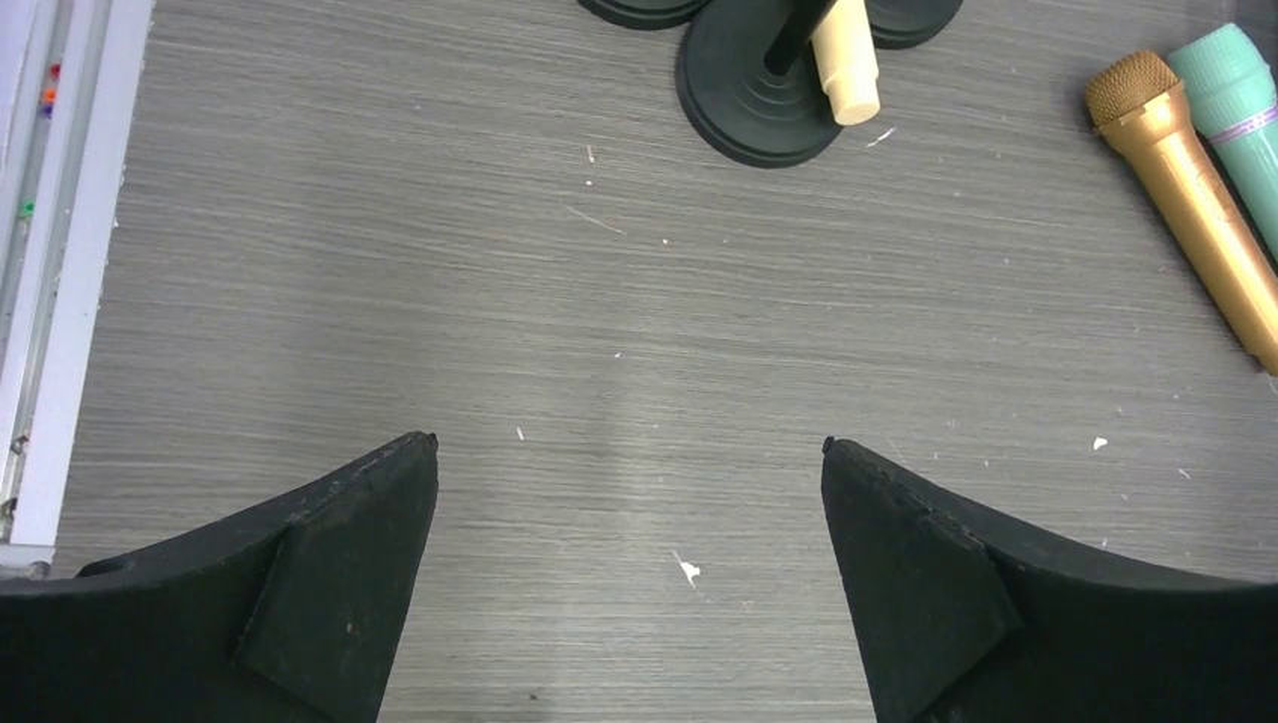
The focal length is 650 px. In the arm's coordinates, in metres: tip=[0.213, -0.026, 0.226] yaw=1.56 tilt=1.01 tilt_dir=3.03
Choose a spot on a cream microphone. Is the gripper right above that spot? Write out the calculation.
Cream microphone: at (840, 38)
Going straight down, the gripper lands at: (568, 447)
Gap right in the picture: about 0.141 m
Gap up in the picture: about 0.224 m
Picture right, in the arm's axes = (cos(yaw), sin(yaw)) = (cos(1.56), sin(1.56)) = (0.011, 1.000)
Picture up, in the arm's axes = (-sin(yaw), cos(yaw)) = (-1.000, 0.011)
Move = gap right * picture right + gap up * picture up = 0.141 * (0.011, 1.000) + 0.224 * (-1.000, 0.011) = (-0.222, 0.143) m
Target = tip + move = (0.213, -0.026) + (-0.222, 0.143) = (-0.009, 0.117) m
Length of the move = sqrt((-0.222)^2 + 0.143^2) = 0.264 m
Lined up (within 0.02 m)? 0.264 >= 0.02, so no
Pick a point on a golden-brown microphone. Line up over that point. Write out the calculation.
Golden-brown microphone: at (1138, 106)
Going straight down, the gripper lands at: (568, 447)
Gap right in the picture: about 0.342 m
Gap up in the picture: about 0.210 m
Picture right, in the arm's axes = (cos(yaw), sin(yaw)) = (cos(1.56), sin(1.56)) = (0.011, 1.000)
Picture up, in the arm's axes = (-sin(yaw), cos(yaw)) = (-1.000, 0.011)
Move = gap right * picture right + gap up * picture up = 0.342 * (0.011, 1.000) + 0.210 * (-1.000, 0.011) = (-0.206, 0.344) m
Target = tip + move = (0.213, -0.026) + (-0.206, 0.344) = (0.007, 0.318) m
Length of the move = sqrt((-0.206)^2 + 0.344^2) = 0.401 m
Lined up already (within 0.02 m)? 0.401 >= 0.02, so no
